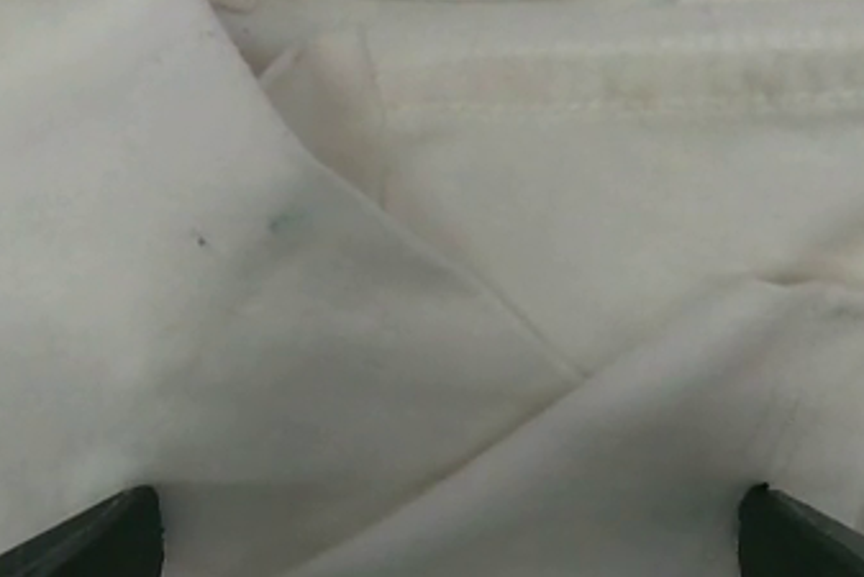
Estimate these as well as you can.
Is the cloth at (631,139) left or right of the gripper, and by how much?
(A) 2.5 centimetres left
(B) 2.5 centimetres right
B
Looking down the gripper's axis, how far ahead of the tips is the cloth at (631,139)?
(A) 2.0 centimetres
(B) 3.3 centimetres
B
